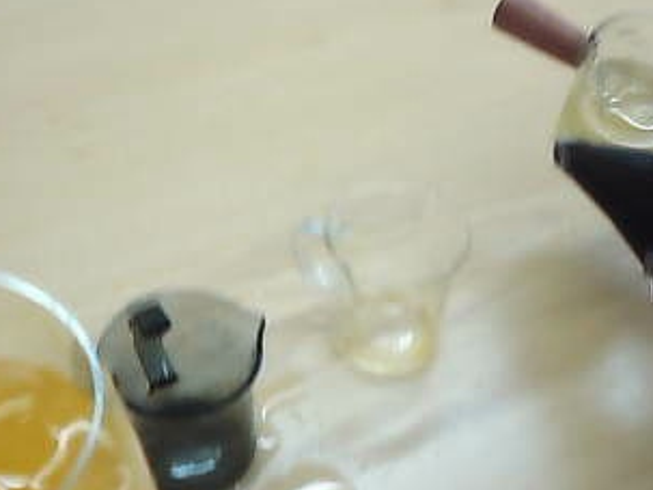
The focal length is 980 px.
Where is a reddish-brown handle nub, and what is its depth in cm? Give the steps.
Location: (522, 16)
Endpoints: (498, 3), (587, 51)
Size in pixels = sqrt((587 - 498)**2 + (51 - 3)**2) = 101 px
Physical size ~ 4.5 cm
Distance = focal length * physical size / size in pixels = 980 * 4.5 / 101 = 43.7 cm
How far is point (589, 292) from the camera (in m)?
0.462
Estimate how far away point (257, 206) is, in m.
0.492
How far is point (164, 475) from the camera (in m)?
0.364
